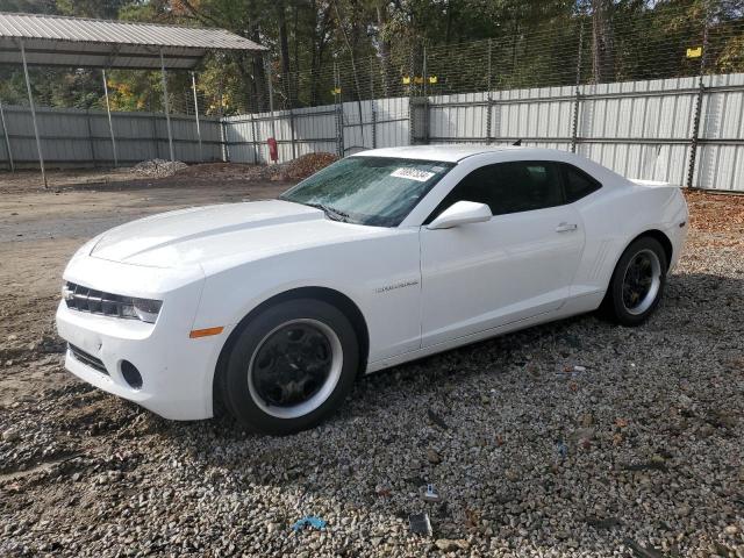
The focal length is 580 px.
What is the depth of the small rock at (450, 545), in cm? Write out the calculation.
Endpoints: (435, 545), (469, 545)
True size ≈ 14.1 cm
Apparent size = 469 - 435 = 34 px
Distance = focal length * true size / apparent size = 580 * 14.1 / 34 = 240.5 cm
